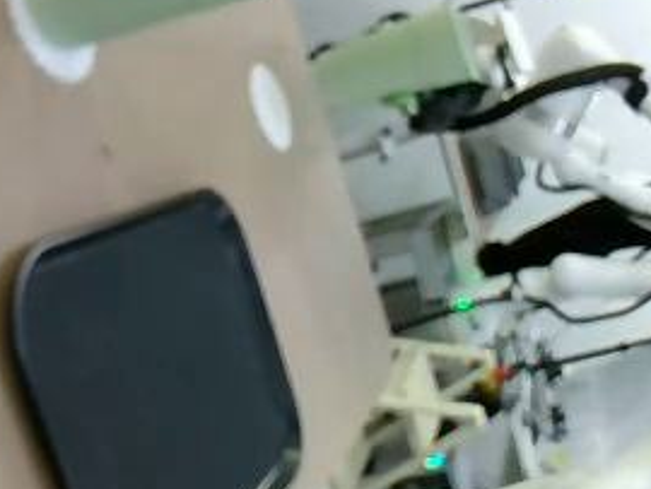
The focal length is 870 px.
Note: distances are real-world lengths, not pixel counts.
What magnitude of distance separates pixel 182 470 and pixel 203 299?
153 mm

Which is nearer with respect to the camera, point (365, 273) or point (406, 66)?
point (406, 66)

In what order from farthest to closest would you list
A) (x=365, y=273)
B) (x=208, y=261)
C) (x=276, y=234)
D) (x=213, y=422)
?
(x=365, y=273) > (x=276, y=234) > (x=208, y=261) > (x=213, y=422)

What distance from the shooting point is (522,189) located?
2550 mm

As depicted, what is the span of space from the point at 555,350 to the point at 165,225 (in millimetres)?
2265

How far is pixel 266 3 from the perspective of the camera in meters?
1.039

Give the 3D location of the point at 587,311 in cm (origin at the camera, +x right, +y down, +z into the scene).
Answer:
(71.6, 18.3, 233.0)

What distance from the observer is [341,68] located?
0.962m

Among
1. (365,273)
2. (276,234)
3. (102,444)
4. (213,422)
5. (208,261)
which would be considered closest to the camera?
(102,444)

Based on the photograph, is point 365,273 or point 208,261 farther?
point 365,273

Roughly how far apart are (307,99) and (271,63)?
0.102m

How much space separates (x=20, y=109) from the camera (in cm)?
52.3

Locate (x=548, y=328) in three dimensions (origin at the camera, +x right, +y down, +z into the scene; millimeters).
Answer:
(717, 269, 2754)

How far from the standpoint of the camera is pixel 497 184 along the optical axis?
2.355 metres

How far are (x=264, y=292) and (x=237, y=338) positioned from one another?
3.50 inches

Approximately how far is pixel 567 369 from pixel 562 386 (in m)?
0.064

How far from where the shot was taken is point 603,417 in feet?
8.230

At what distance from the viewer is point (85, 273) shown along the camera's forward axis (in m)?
0.549

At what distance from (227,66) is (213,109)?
0.083 m

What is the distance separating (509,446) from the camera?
2477mm

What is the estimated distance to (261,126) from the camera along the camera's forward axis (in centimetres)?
92.0

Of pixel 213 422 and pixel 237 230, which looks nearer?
pixel 213 422

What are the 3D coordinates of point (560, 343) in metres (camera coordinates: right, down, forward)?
(0.754, 0.314, 2.737)
